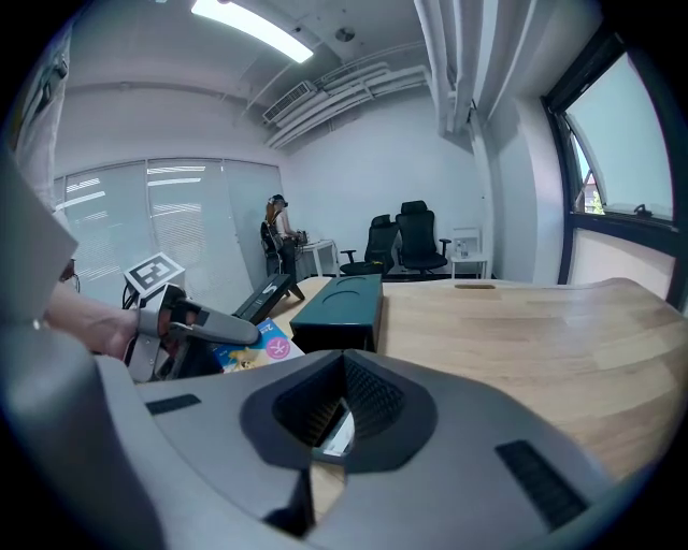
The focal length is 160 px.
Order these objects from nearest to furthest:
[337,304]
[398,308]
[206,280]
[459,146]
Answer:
[337,304] < [398,308] < [459,146] < [206,280]

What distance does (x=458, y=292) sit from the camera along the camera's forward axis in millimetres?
393

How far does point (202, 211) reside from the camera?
5.983 ft

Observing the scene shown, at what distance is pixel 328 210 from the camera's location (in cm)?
274.3

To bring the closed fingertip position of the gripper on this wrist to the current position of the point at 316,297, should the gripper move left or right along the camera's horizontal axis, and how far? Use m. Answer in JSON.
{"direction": "left", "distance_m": 0.057}

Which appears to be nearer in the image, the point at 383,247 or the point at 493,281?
the point at 493,281

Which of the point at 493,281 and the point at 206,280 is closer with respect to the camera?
the point at 493,281

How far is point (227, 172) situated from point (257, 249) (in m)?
1.386

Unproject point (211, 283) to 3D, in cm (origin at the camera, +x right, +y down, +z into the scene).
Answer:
(-195.8, 17.7, 200.2)

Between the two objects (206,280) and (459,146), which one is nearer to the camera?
(459,146)

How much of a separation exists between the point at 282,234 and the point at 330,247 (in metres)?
0.980

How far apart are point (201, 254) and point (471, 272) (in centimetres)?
381.6

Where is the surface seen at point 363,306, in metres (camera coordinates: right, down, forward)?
(0.036, 0.065, 0.288)

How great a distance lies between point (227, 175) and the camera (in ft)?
6.674

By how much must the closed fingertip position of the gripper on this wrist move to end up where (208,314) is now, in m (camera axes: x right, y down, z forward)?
(-0.146, -0.004, 0.042)

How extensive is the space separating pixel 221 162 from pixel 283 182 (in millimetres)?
1211

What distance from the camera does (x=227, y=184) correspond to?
2056 mm

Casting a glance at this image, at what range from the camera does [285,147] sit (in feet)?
9.177

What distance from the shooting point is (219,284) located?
2108 mm

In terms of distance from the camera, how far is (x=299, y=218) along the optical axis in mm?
3117

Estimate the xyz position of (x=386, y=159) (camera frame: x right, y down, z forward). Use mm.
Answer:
(614, -1618, 2039)

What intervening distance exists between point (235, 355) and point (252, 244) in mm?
2793

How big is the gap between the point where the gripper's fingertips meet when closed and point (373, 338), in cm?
15.2

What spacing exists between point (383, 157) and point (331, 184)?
95.7cm

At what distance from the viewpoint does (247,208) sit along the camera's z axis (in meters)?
2.390

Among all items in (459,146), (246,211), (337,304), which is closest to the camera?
(337,304)

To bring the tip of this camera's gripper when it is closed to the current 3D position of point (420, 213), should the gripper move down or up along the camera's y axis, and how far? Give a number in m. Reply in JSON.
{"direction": "up", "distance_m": 0.829}
